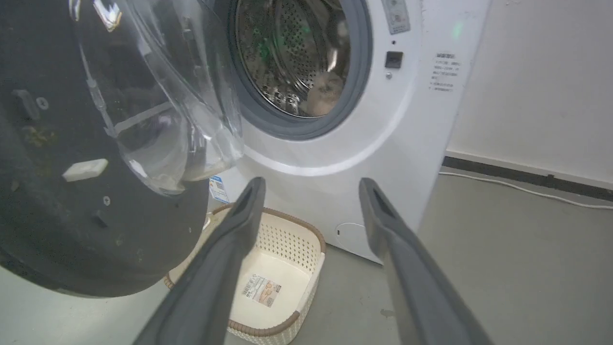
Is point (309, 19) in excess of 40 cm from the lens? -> yes
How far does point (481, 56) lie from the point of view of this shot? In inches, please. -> 26.6 in
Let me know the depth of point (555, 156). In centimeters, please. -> 71.6 cm
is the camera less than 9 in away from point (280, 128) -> no
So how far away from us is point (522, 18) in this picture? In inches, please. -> 23.1 in
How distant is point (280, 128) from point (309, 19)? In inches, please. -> 16.7 in
